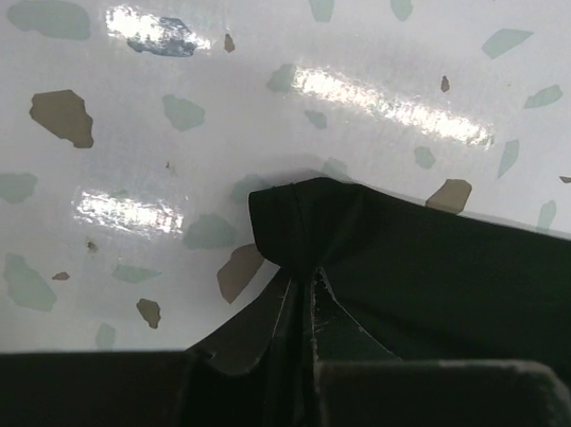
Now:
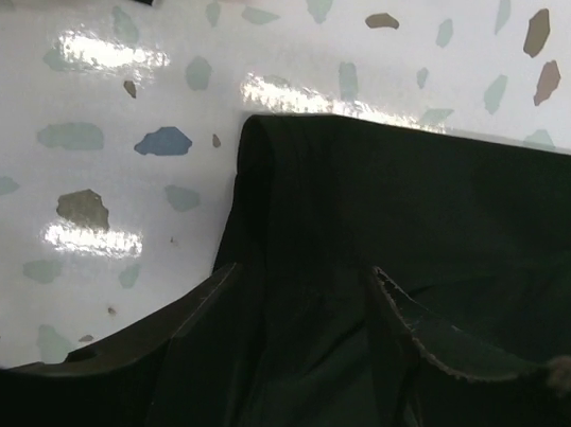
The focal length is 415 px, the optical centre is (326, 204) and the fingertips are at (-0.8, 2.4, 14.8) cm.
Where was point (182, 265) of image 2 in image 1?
[177, 197]
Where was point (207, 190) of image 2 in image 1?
[214, 104]
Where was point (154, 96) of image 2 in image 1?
out of view
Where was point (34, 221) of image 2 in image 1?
[3, 124]
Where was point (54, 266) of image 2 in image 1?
[25, 183]
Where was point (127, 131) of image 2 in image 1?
[119, 19]
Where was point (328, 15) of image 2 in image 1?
out of view
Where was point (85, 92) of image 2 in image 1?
out of view
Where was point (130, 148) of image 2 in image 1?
[122, 42]
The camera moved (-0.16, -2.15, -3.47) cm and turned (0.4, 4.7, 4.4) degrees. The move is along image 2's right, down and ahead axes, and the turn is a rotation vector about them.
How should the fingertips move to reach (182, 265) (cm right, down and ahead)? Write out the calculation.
Same point in image 1: (177, 197)
Lens distortion: small
Corrected for the turn = (177, 197) rotated by (-0.4, -4.7, -4.4) degrees = (137, 213)
Parallax in y = 213 - 265 = -52 px
Pixels from centre = 213 - 204 = 9 px
Depth = (focal length * move down - pixels from centre * move ahead) / parallax = (415 * (-2.15) - 9 * (-3.47)) / (-52) = (-892.25 - (-31.23)) / (-52) = -861.02 / (-52) = 16.6 cm
Right of the camera = (x - centre x) * depth / focal length = (182 - 326) * 16.6 / 415 = -5.8 cm
Down from the camera = (y - centre y) * depth / focal length = (265 - 204) * 16.6 / 415 = 2.4 cm
Offset = (right, down, depth) - fingertips = (-5.8, 2.4, 16.6) - (-0.8, 2.4, 14.8) = (-5.0, 0.0, 1.8) cm
Between the fingers? maybe
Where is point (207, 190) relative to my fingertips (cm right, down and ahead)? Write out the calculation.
Same point in image 1: (214, 104)
Lens distortion: small
Corrected for the turn = (214, 104) rotated by (-0.4, -4.7, -4.4) degrees = (169, 115)
Parallax in y = 115 - 190 = -75 px
Pixels from centre = 115 - 204 = -89 px
Depth = (focal length * move down - pixels from centre * move ahead) / parallax = (415 * (-2.15) - (-89) * (-3.47)) / (-75) = (-892.25 - 308.83) / (-75) = -1201.08 / (-75) = 16.0 cm
Right of the camera = (x - centre x) * depth / focal length = (207 - 326) * 16.0 / 415 = -4.6 cm
Down from the camera = (y - centre y) * depth / focal length = (190 - 204) * 16.0 / 415 = -0.5 cm
Offset = (right, down, depth) - fingertips = (-4.6, -0.5, 16.0) - (-0.8, 2.4, 14.8) = (-3.8, -2.9, 1.2) cm
Between the fingers? no
